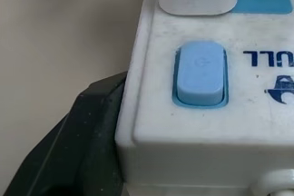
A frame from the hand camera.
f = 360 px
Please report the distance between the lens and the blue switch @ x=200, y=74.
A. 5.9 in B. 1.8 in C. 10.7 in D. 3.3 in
D. 3.3 in

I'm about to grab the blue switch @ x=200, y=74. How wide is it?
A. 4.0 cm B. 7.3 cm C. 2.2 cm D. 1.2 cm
D. 1.2 cm

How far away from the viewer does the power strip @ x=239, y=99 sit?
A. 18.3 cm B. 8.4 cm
B. 8.4 cm

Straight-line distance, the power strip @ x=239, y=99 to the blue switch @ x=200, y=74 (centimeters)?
1.1 cm

